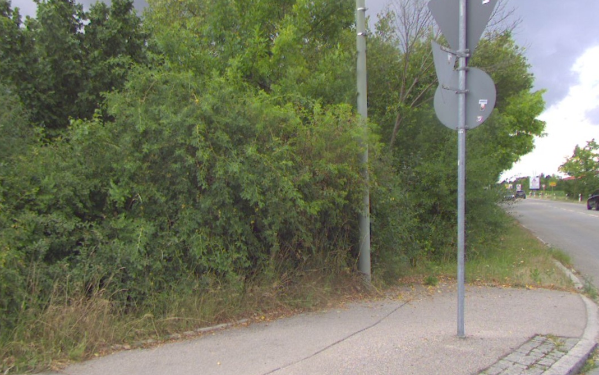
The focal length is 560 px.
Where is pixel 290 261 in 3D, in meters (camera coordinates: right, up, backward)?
(-0.12, -0.92, -7.19)

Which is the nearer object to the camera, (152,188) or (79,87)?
(152,188)

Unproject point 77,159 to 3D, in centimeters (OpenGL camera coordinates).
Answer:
(-249, 31, -598)

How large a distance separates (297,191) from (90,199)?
2443 millimetres

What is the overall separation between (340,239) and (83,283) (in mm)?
4152

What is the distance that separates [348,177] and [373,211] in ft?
4.68

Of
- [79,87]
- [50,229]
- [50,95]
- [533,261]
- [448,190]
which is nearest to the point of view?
[50,229]

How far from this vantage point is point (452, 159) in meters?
12.0

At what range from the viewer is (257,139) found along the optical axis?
7185mm

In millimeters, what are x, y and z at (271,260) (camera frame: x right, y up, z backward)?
(-369, -897, -7174)

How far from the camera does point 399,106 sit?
40.7 feet

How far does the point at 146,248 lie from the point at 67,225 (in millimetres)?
1099

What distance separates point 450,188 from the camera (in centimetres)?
1115

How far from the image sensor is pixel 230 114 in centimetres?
658

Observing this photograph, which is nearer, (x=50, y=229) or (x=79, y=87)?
(x=50, y=229)

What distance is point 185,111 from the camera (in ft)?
20.6

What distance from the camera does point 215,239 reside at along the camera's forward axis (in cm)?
595

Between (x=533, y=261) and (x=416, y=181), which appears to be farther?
(x=533, y=261)

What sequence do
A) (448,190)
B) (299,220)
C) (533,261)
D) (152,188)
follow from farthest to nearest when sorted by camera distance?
(533,261) > (448,190) > (299,220) > (152,188)

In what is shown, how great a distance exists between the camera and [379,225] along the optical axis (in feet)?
28.9

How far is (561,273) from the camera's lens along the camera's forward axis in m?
10.0

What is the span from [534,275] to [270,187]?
551cm

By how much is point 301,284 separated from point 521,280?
411 cm
